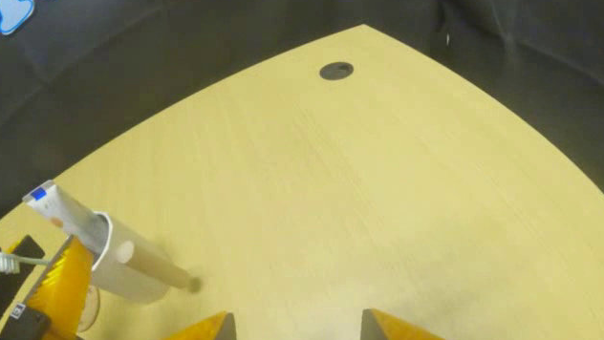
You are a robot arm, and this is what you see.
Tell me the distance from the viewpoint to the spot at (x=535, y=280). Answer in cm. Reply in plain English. The spot at (x=535, y=280) lies at roughly 19.6cm from the camera.
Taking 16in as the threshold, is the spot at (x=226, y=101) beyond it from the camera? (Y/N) Y
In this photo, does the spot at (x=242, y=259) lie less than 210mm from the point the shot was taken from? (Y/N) N
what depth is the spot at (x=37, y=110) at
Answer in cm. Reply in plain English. The distance from the camera to the spot at (x=37, y=110) is 48.7cm.
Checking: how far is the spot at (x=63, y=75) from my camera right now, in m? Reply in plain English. From the viewpoint of this photo, the spot at (x=63, y=75) is 0.471m away.
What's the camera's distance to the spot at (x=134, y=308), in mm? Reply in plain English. From the lens, the spot at (x=134, y=308) is about 286mm away.
